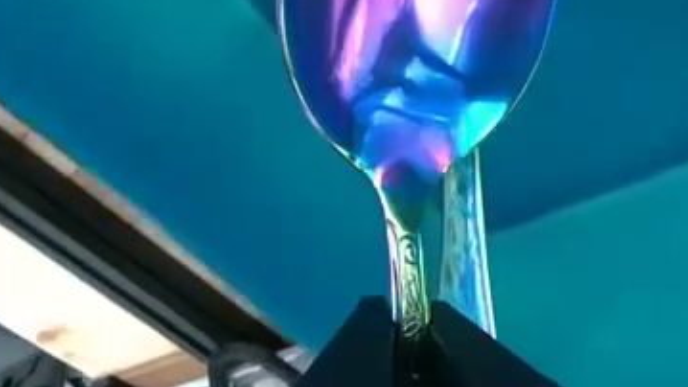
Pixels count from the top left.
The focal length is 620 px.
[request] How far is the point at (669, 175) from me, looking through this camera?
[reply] 0.169 meters
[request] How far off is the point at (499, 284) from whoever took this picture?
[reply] 0.213 meters
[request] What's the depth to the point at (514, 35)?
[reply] 0.092 meters
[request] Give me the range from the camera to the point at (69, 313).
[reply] 0.281 meters
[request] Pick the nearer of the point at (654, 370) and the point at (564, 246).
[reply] the point at (564, 246)
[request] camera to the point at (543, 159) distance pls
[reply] 0.175 meters
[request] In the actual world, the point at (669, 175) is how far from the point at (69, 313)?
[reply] 0.249 meters
